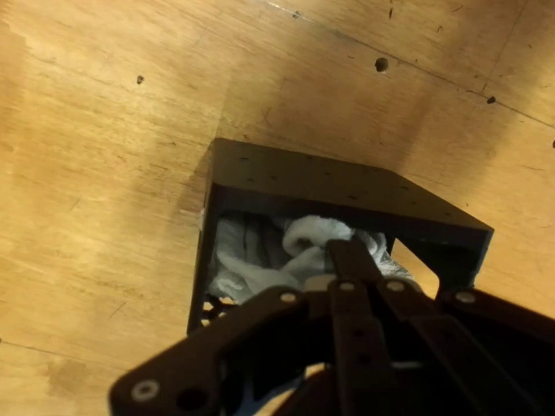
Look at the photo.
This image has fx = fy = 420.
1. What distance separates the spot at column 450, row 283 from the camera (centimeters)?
22.4
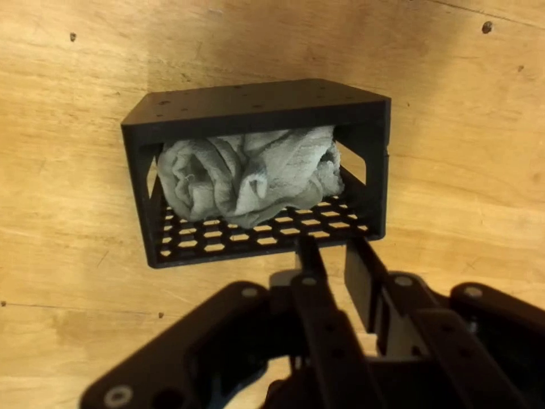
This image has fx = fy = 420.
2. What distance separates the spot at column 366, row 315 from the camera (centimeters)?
15.0
